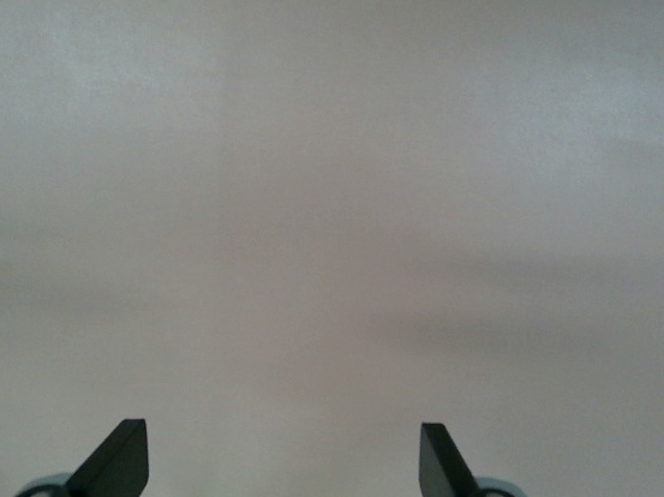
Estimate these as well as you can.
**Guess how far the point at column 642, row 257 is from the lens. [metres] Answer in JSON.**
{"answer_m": 0.606}

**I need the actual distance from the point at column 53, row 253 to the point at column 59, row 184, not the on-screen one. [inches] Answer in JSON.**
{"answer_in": 3.6}

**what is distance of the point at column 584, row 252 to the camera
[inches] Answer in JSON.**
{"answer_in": 23.7}

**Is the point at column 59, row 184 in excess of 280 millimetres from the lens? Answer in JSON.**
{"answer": true}

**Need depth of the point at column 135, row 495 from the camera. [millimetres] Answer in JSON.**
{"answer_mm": 136}

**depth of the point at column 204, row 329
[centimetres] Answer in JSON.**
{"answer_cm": 60.8}

